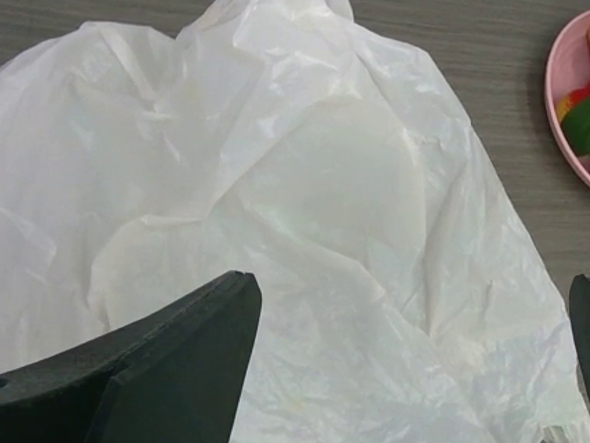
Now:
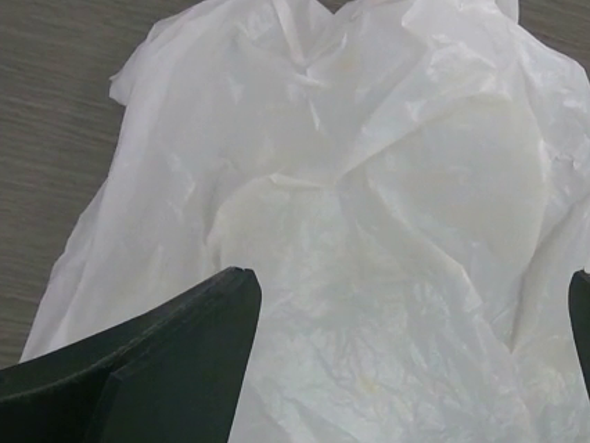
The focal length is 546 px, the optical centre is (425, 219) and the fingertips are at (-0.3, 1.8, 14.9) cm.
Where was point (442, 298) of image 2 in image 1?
[347, 298]
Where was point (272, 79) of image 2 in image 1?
[120, 120]
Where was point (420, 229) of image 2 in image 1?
[308, 237]
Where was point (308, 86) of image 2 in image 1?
[158, 121]
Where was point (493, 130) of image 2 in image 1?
[353, 129]
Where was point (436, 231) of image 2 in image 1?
[324, 235]
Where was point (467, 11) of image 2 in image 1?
[299, 19]
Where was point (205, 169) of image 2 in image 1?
[68, 227]
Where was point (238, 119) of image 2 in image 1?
[93, 168]
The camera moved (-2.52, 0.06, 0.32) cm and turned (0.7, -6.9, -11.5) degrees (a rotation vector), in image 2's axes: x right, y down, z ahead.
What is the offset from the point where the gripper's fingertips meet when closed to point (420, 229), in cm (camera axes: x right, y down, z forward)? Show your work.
Same point in image 1: (308, 237)
Lens distortion: small
With the camera's turn undone = (308, 237) rotated by (-0.7, 6.9, 11.5) degrees = (373, 226)
Shift in x = 373 - 420 = -47 px
Pixels from centre = 373 - 425 = -52 px
Depth = (focal length * move right - pixels from centre * move ahead) / shift = (546 * (-2.52) - (-52) * 0.32) / (-47) = (-1375.92 - (-16.64)) / (-47) = -1359.28 / (-47) = 28.9 cm
Right of the camera = (x - centre x) * depth / focal length = (420 - 425) * 28.9 / 546 = -0.3 cm
Down from the camera = (y - centre y) * depth / focal length = (229 - 219) * 28.9 / 546 = 0.5 cm
From the fingertips = (right, down, depth) - fingertips = (-0.3, 0.5, 28.9) - (-0.3, 1.8, 14.9) = (0.0, -1.3, 14.0) cm
Between the fingers? no
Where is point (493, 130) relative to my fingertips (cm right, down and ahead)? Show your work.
Same point in image 1: (353, 129)
Lens distortion: small
With the camera's turn undone = (353, 129) rotated by (-0.7, 6.9, 11.5) degrees = (437, 130)
Shift in x = 437 - 493 = -56 px
Pixels from centre = 437 - 425 = 12 px
Depth = (focal length * move right - pixels from centre * move ahead) / shift = (546 * (-2.52) - 12 * 0.32) / (-56) = (-1375.92 - 3.84) / (-56) = -1379.76 / (-56) = 24.6 cm
Right of the camera = (x - centre x) * depth / focal length = (493 - 425) * 24.6 / 546 = 3.1 cm
Down from the camera = (y - centre y) * depth / focal length = (130 - 219) * 24.6 / 546 = -4.0 cm
From the fingertips = (right, down, depth) - fingertips = (3.1, -4.0, 24.6) - (-0.3, 1.8, 14.9) = (3.4, -5.8, 9.7) cm
Between the fingers? no
